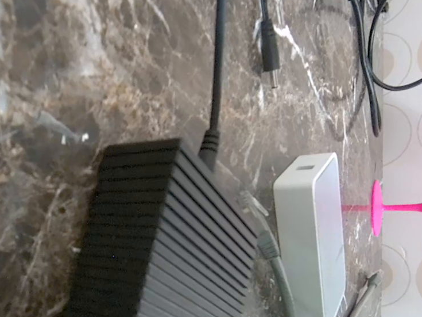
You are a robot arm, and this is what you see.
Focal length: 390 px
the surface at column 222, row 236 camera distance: 13.3 centimetres.
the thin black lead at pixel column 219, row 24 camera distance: 20.4 centimetres.
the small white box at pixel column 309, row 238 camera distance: 26.5 centimetres.
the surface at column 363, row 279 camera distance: 55.0 centimetres.
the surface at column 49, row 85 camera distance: 10.4 centimetres.
